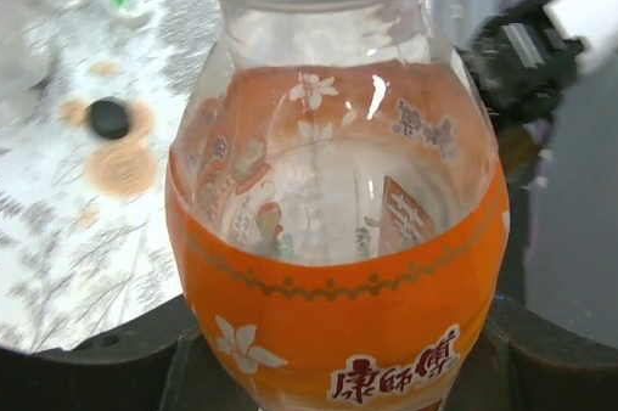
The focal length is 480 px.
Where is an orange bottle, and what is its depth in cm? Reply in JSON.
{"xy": [336, 204], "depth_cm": 6.5}
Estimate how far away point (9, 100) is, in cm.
33.5
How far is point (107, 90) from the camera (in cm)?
36.6
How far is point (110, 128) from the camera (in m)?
0.35
